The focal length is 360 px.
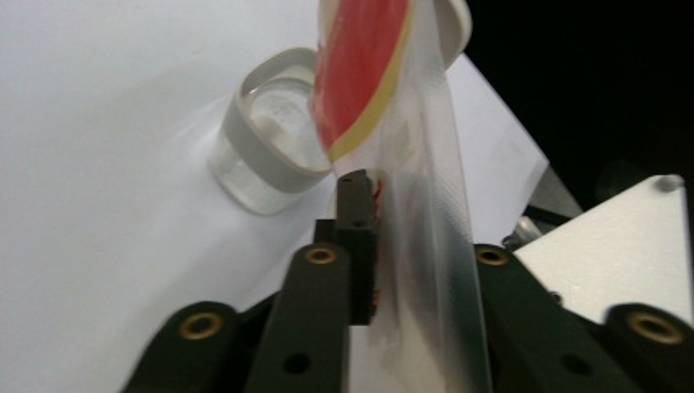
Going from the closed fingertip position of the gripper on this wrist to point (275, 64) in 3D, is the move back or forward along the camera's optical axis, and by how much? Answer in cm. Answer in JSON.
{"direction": "forward", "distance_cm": 9.8}

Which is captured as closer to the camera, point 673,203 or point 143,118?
point 673,203

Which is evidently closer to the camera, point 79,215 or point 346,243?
point 346,243

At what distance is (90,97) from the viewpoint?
24.6 centimetres

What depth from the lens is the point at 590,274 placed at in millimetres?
105

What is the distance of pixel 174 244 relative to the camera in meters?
0.245

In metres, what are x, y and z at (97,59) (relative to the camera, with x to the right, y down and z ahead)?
(-0.180, -0.099, 0.255)

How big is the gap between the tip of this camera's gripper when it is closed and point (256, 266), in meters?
0.179

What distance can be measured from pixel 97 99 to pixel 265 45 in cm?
14.7

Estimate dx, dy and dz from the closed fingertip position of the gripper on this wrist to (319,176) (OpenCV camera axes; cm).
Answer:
(-2.5, -1.8, 9.4)

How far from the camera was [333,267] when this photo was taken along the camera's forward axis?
7.1 cm

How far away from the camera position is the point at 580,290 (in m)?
0.102

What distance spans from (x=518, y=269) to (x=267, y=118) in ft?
0.844

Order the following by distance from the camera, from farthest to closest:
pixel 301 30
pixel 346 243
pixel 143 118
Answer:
pixel 301 30
pixel 143 118
pixel 346 243

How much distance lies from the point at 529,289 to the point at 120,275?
9.54 inches

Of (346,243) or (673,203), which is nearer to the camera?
(346,243)

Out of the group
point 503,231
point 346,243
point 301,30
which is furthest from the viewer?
point 503,231

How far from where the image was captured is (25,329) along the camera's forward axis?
0.649ft

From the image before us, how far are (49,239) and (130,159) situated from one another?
0.068m

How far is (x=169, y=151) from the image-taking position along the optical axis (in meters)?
0.261

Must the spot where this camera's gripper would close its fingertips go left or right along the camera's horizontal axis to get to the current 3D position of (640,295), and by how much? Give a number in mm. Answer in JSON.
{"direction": "right", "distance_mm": 74}

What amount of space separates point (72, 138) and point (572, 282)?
0.288 m

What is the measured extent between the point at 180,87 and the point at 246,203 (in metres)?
0.108

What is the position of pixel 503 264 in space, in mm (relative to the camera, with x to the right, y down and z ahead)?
(32, 14, 72)

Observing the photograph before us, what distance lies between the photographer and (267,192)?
23.0cm

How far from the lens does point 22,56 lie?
0.768 feet

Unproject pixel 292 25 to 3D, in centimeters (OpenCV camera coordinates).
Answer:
(-5.2, -16.7, 34.7)
